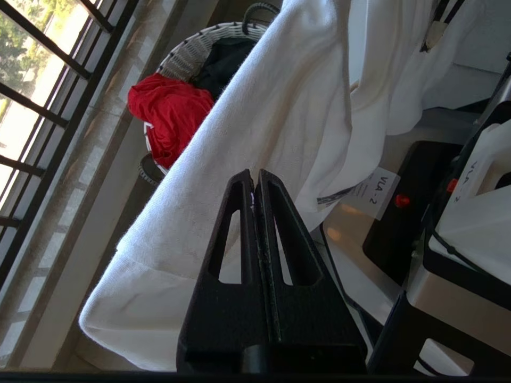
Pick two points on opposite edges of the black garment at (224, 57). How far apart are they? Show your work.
True size ≈ 13.5 cm
Edge pixels: (203, 88), (238, 38)
Apparent size = √((238 - 203)² + (88 - 38)²) = 61 px
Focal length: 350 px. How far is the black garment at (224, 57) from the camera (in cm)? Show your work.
Depth = focal length × true size / apparent size = 350 × 13.5 / 61 = 77.5 cm
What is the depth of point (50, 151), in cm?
84.5
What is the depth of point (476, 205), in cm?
40.1
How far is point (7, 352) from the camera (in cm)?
86.8
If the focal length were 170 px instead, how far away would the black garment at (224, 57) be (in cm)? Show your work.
Depth = focal length × true size / apparent size = 170 × 13.5 / 61 = 37.6 cm
